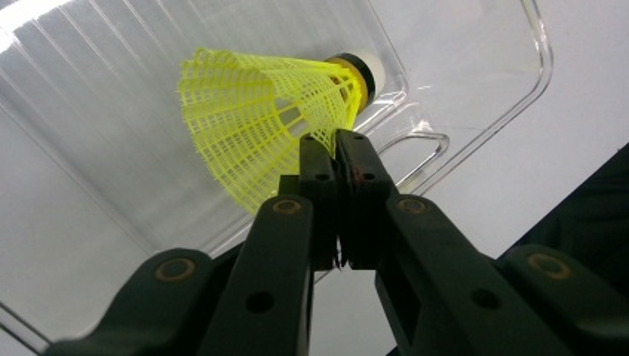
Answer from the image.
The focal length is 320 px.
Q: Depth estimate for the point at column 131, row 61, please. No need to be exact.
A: 130 mm.
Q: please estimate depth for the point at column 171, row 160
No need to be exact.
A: 142 mm.
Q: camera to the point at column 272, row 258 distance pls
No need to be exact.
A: 62 mm.
